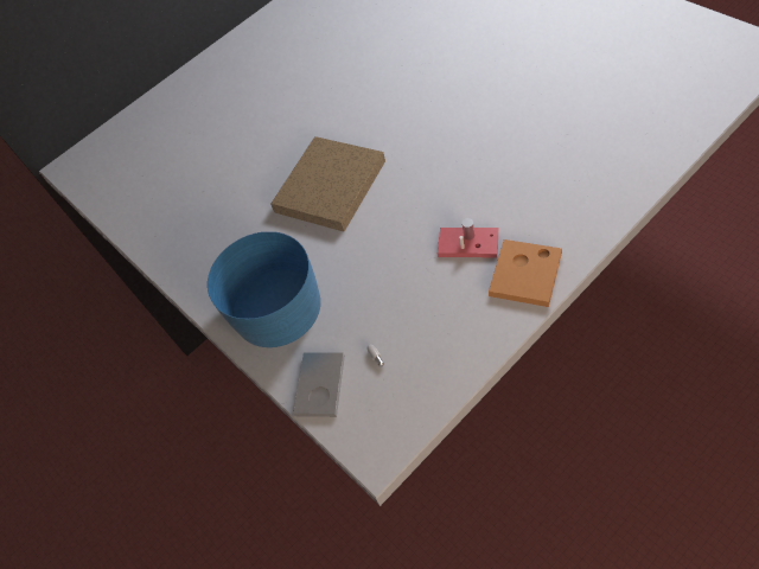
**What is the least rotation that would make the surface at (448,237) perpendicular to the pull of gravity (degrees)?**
about 0 degrees

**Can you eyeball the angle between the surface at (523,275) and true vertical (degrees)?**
about 90 degrees

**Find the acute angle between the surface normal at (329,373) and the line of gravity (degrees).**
about 0 degrees

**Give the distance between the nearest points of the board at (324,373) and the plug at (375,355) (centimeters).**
about 3.2 cm

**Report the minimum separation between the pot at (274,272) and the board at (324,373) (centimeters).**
about 2.8 cm

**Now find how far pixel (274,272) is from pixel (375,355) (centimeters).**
about 22.1 cm

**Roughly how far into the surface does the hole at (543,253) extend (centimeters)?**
about 0.6 cm

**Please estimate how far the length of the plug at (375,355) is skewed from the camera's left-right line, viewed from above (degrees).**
about 60 degrees

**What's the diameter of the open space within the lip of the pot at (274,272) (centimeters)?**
about 14.0 cm

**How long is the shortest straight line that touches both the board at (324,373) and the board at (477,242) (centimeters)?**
about 19.9 cm

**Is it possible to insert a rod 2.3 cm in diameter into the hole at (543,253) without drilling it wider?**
no

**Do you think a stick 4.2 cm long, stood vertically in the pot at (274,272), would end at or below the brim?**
yes

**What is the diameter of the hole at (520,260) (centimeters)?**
about 2.1 cm

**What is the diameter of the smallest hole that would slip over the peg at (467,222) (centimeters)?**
about 1.6 cm

